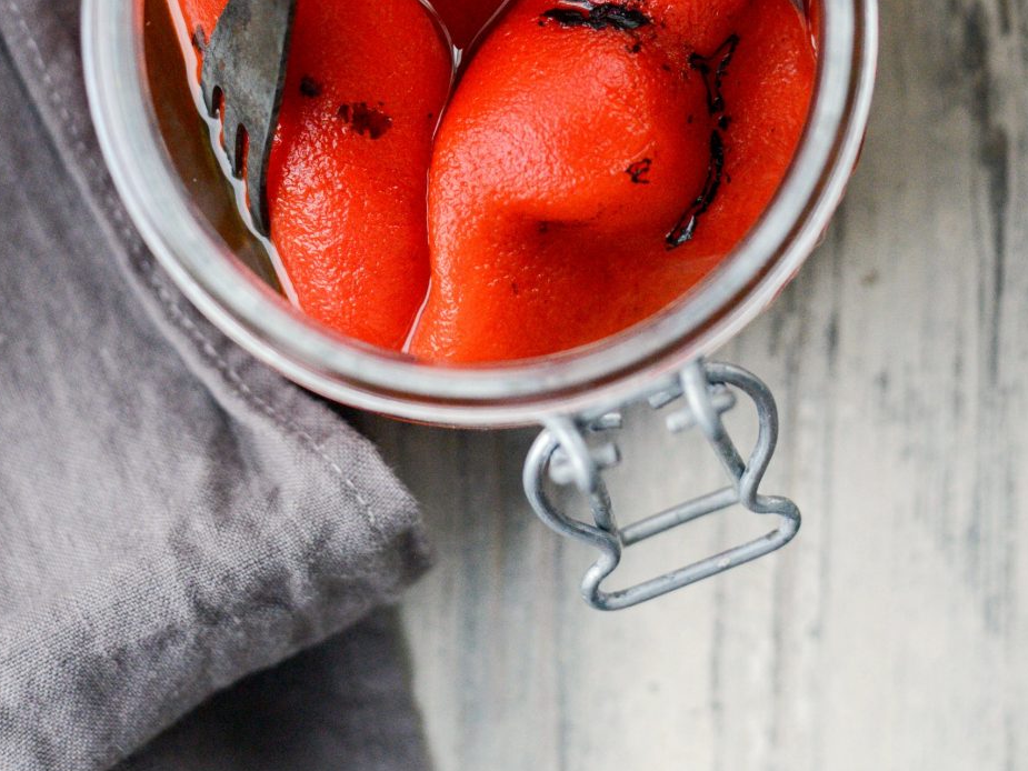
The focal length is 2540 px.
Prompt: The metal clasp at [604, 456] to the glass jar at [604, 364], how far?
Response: about 1.7 cm

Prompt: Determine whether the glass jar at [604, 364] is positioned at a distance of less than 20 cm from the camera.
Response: nope

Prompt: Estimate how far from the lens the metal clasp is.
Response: about 33.3 cm

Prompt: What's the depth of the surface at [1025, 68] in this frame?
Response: about 40.3 cm

